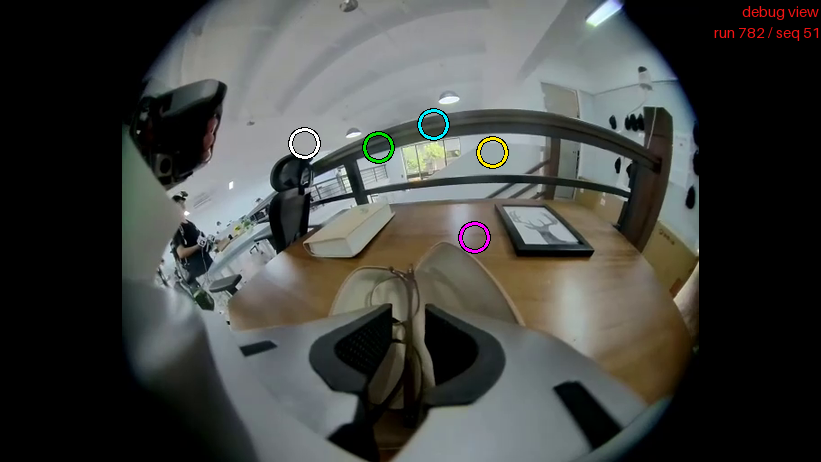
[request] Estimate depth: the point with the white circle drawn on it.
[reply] The point with the white circle drawn on it lies at roughly 3.524 metres from the camera.
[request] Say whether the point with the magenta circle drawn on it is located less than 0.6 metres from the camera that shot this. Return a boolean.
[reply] True
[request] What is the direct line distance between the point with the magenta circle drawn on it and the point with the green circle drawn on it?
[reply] The distance from the point with the magenta circle drawn on it to the point with the green circle drawn on it is 0.497 metres.
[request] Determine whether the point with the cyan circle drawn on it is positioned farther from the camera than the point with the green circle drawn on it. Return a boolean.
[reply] False
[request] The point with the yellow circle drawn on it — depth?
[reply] Measured from the camera, the point with the yellow circle drawn on it is 1.416 metres away.
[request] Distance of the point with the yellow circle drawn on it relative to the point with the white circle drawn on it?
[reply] The distance of the point with the white circle drawn on it from the point with the yellow circle drawn on it is about 5.611 metres.
